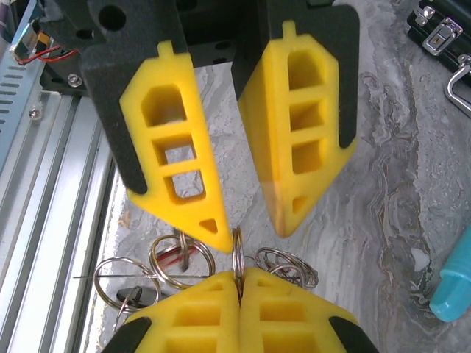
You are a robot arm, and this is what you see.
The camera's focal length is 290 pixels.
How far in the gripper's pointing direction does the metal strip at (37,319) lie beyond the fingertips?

About 8.3 centimetres.

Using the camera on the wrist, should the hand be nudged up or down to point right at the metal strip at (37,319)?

That's a move down.

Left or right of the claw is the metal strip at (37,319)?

Left, judging by the image.

